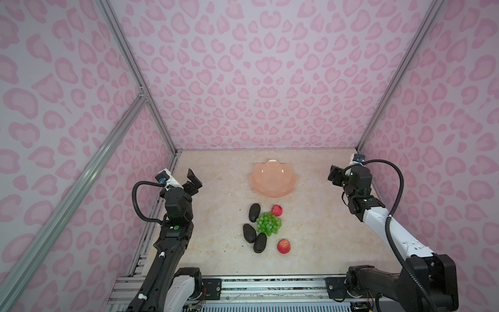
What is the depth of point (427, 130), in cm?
78.9
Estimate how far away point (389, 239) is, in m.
0.45
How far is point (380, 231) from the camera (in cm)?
53.5
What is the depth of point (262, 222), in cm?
86.5
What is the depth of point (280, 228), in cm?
88.6
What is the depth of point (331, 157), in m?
1.20
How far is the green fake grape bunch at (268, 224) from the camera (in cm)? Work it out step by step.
Actual size ≈ 9.8 cm
Edges: (260, 232), (275, 216)
Size in pixels = sqrt((275 - 260)^2 + (232 - 216)^2) = 22 px
Focal length ≈ 190 px
Depth = focal length * actual size / size in pixels = 190 * 9.8 / 22 = 84.6 cm
